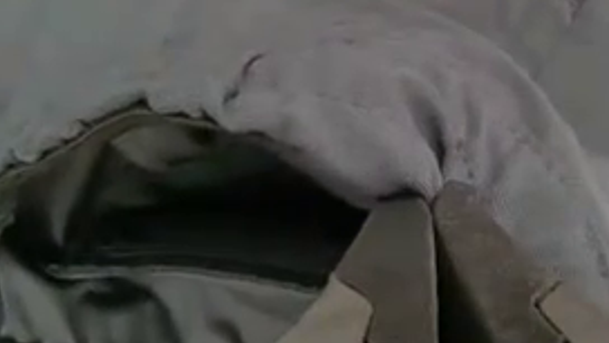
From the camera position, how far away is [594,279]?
5.43 inches

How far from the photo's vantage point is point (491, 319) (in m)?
0.068

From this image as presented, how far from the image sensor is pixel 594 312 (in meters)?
0.067

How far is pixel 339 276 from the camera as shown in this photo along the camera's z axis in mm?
75

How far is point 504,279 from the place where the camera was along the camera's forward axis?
7.4 centimetres

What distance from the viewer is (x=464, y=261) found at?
7.9 cm

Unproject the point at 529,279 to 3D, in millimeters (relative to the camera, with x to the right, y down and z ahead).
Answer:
(23, 11, 73)

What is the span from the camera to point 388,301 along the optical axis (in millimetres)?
70

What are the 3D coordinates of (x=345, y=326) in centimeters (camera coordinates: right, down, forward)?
(0.4, 1.3, 6.5)

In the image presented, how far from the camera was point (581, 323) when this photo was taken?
6.5 cm

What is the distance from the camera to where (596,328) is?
6.4cm
